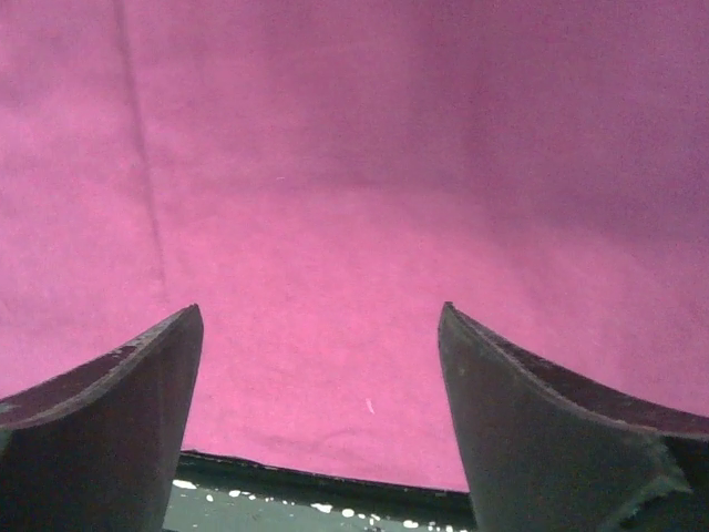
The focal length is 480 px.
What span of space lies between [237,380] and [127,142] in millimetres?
128

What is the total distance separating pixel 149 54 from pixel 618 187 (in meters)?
0.20

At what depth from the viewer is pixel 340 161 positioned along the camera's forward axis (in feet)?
0.65

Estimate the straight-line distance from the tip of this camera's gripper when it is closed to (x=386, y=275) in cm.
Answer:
6.7

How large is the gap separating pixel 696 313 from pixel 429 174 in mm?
115

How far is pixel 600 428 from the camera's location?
0.217 ft

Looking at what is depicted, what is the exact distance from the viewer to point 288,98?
193 mm

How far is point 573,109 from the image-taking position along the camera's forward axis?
0.17m

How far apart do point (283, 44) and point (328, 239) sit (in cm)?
8.1

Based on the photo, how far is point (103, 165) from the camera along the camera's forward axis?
0.22 metres

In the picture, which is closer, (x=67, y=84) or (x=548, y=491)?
(x=548, y=491)

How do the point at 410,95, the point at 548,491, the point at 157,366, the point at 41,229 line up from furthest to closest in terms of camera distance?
the point at 41,229, the point at 410,95, the point at 157,366, the point at 548,491

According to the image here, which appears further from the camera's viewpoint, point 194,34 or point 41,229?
point 41,229

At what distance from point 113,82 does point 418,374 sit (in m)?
0.19

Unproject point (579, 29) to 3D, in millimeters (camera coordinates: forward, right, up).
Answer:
(167, 77, 81)

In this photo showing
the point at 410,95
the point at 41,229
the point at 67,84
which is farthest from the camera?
the point at 41,229

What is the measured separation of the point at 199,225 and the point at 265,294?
44 millimetres

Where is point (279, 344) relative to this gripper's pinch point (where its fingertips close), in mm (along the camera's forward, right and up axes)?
(83, -26, -21)

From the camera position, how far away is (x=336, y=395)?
0.23 metres

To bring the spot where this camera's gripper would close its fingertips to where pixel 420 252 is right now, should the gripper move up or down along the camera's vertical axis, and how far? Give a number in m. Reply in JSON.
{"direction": "up", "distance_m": 0.023}

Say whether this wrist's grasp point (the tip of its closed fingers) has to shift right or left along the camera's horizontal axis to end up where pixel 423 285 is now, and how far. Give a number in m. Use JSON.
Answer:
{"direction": "right", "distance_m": 0.041}

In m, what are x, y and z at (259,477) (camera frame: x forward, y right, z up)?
(0.264, -0.054, -0.118)

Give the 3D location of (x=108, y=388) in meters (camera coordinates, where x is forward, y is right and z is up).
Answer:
(0.083, -0.045, -0.022)

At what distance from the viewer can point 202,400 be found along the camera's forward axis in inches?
9.93

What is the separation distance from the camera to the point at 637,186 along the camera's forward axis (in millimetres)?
180

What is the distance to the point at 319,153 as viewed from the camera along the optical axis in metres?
0.20

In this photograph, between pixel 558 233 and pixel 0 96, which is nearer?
pixel 558 233
